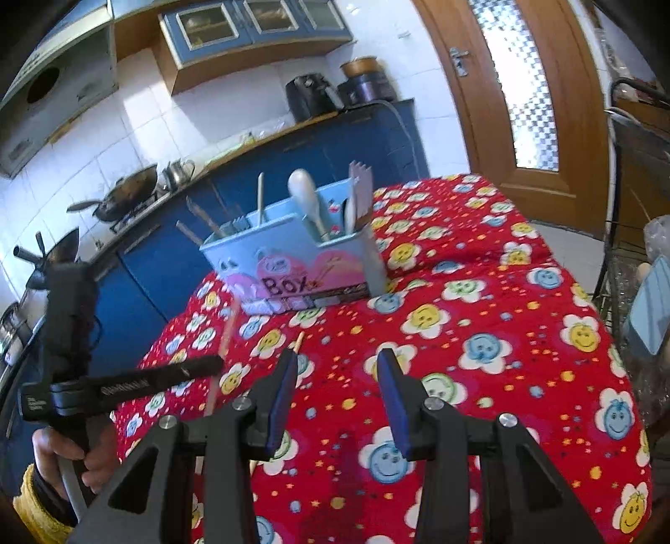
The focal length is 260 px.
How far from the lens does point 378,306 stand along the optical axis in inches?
9.62

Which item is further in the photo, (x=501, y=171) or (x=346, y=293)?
(x=501, y=171)

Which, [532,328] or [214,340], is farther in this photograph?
[214,340]

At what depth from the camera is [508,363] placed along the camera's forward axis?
0.475 feet

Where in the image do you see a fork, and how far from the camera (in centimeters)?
(360,180), 18.6 centimeters

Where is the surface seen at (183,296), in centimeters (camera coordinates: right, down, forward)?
(-50.2, 2.0, 74.0)

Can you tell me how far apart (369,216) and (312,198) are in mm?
80

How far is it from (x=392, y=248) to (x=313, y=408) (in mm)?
210

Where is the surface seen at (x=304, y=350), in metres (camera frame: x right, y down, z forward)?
(-0.029, 0.056, 0.235)

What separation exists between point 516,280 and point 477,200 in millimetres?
202

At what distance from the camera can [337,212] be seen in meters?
0.271

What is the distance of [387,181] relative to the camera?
1.229 m

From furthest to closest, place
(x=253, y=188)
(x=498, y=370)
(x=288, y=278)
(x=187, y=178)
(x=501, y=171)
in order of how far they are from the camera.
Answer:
(x=501, y=171) → (x=187, y=178) → (x=253, y=188) → (x=288, y=278) → (x=498, y=370)

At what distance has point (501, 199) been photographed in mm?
323

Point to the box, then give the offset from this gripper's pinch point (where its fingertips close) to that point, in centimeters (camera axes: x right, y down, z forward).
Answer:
(292,268), offset (-4.4, -5.9, 12.4)

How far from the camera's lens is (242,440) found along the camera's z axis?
0.211 feet

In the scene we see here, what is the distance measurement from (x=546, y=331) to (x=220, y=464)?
0.706 ft

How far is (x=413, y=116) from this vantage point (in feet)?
4.039

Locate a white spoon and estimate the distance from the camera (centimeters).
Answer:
[308, 196], 25.7 centimeters

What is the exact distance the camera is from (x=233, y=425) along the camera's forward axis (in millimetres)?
65
